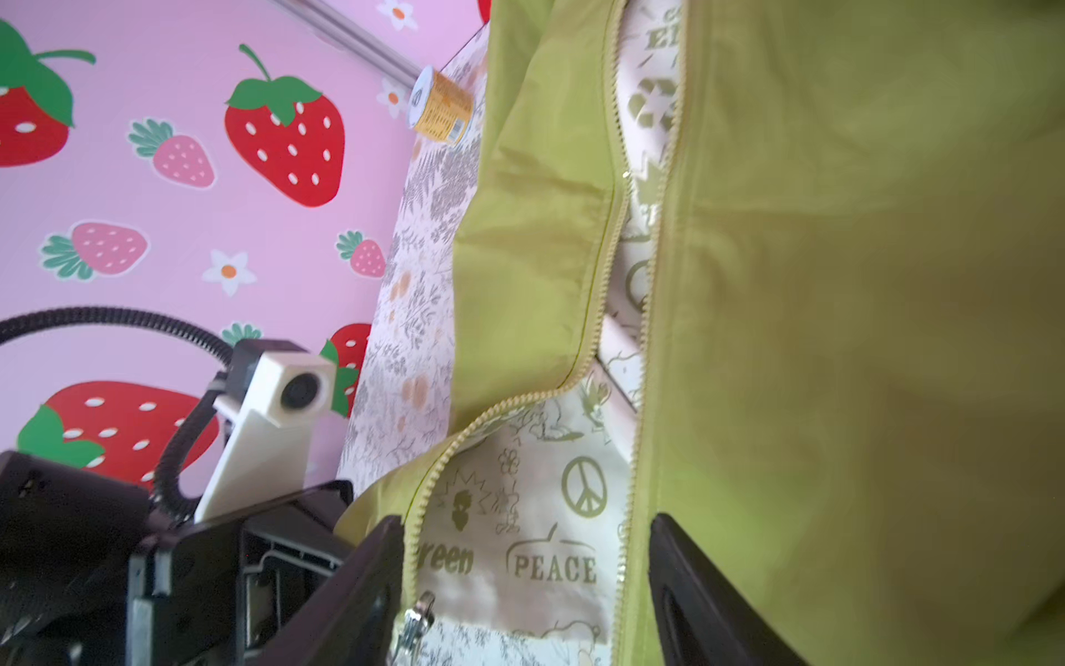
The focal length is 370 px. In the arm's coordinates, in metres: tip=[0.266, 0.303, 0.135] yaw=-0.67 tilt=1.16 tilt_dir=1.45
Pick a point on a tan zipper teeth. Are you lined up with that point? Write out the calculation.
Tan zipper teeth: pixel (416, 516)
Spot straight below the gripper: (694, 526)
Offset right in the picture ≈ -0.071 m
Offset up in the picture ≈ 0.004 m
Picture right, in the arm's axes = (cos(yaw), sin(yaw)) = (cos(-0.67), sin(-0.67)) = (0.784, -0.621)
Picture up, in the arm's axes = (-sin(yaw), cos(yaw)) = (0.621, 0.784)
Move = offset right × picture right + offset up × picture up = -0.071 × (0.784, -0.621) + 0.004 × (0.621, 0.784) = (-0.053, 0.047) m
Goal = tip + move = (0.266, 0.303) + (-0.053, 0.047) = (0.213, 0.350) m
Length of the move = √((-0.053)² + 0.047²) = 0.071 m
Lined up (within 0.02 m)? 0.071 ≥ 0.02, so no
